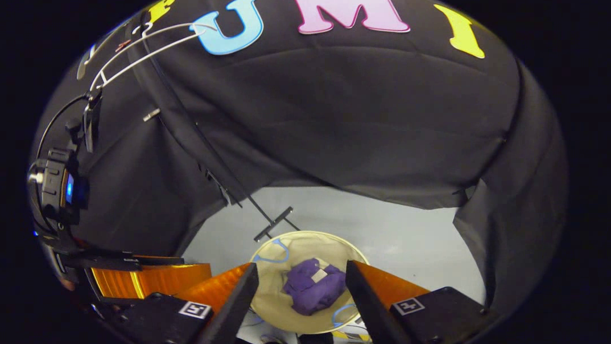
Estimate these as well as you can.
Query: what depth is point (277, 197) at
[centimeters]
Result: 115.7 centimeters
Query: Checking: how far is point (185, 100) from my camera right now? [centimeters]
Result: 70.1 centimeters
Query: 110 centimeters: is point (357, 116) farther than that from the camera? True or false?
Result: false
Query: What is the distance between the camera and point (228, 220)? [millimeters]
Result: 1119 millimeters
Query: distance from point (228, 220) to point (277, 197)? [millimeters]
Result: 391 millimeters
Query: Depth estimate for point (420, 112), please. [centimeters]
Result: 52.0 centimeters
